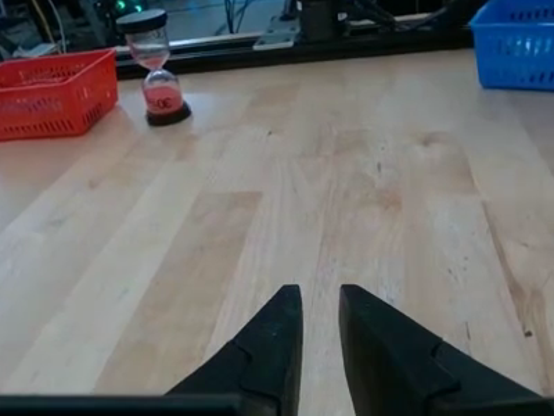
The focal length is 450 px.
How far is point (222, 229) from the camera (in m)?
0.285
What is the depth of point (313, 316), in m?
0.216
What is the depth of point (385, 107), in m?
0.398
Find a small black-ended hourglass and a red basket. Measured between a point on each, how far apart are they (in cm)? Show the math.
Small black-ended hourglass: at (140, 24), depth ≈ 39.5 cm
Red basket: at (42, 97), depth ≈ 43.3 cm
Offset across the image ≈ 12.0 cm
Depth offset = 43.3 - 39.5 = 3.8 cm
Straight-line distance = √(offset across the image² + depth offset²) = √(12.0² + 3.8²) = 12.6 cm
